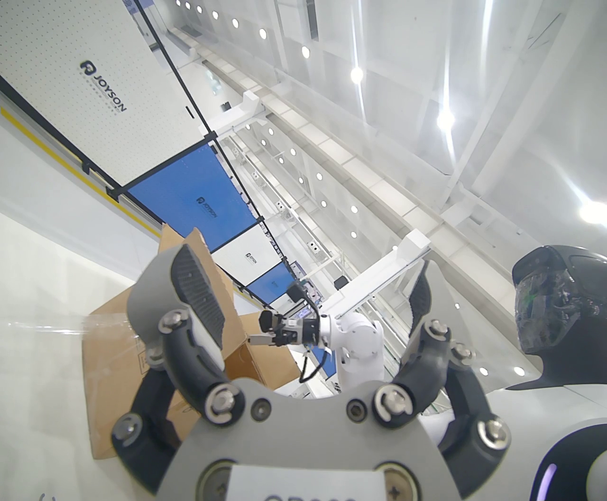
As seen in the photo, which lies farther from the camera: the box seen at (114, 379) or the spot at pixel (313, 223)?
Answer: the spot at pixel (313, 223)
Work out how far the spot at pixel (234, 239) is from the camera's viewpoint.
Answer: 3.46 m
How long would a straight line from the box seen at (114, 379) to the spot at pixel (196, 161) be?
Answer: 2.45 m
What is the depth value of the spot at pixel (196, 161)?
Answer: 2.32 m
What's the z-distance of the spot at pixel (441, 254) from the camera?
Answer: 5.70 m
